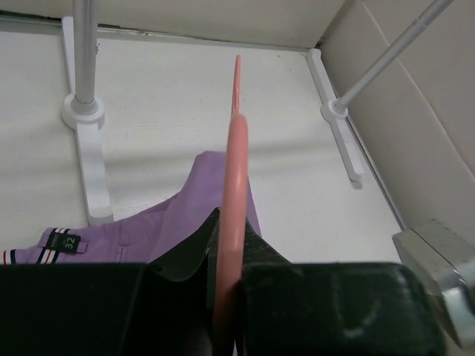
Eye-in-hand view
the small tag width estimate (mm): 24
the small tag distance to camera (mm): 371
